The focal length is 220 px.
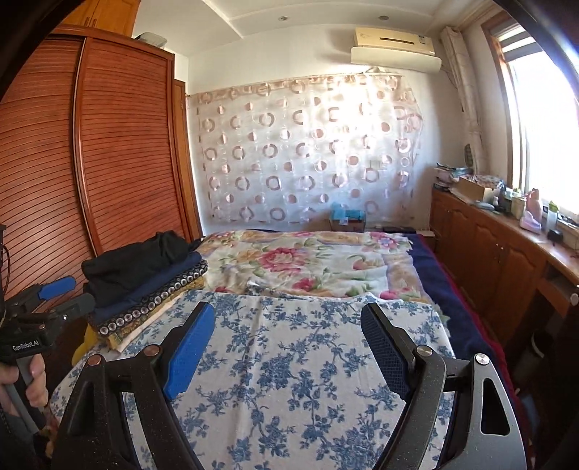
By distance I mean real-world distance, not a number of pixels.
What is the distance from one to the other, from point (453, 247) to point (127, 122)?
7.766ft

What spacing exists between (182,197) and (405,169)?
1890 mm

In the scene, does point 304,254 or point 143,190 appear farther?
point 304,254

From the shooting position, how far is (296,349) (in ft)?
1.140

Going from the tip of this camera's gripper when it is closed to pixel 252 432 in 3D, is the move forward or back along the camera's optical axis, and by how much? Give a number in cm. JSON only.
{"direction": "forward", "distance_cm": 8.2}

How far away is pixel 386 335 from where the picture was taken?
88 millimetres

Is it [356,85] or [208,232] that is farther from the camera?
[208,232]

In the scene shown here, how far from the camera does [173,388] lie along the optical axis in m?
0.063

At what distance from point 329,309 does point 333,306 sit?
14 millimetres

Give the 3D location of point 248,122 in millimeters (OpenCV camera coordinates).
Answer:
(-388, -1193, 1905)

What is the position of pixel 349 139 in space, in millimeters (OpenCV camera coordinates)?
(548, -966, 1830)

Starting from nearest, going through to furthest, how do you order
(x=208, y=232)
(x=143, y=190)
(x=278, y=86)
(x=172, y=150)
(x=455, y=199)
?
(x=143, y=190)
(x=172, y=150)
(x=455, y=199)
(x=278, y=86)
(x=208, y=232)

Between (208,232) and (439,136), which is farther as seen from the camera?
(208,232)

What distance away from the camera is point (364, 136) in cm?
179.0

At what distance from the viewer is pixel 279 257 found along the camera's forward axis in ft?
4.156

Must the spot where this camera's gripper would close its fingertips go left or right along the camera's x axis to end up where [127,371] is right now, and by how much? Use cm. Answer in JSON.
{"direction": "left", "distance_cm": 6.3}

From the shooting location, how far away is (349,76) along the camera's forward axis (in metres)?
1.582

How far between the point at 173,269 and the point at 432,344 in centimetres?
51.1

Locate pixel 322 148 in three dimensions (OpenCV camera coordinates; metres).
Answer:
(0.308, -0.892, 1.912)

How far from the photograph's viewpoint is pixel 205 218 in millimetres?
2378

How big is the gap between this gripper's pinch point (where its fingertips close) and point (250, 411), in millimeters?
226

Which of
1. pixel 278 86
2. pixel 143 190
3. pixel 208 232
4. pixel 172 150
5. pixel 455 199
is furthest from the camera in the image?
pixel 208 232

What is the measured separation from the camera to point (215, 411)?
0.241 m

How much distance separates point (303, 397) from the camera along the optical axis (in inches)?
10.31

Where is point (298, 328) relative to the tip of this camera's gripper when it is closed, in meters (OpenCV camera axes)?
(0.018, 0.115, 0.266)

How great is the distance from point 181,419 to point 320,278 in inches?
33.59

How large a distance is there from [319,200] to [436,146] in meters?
1.325
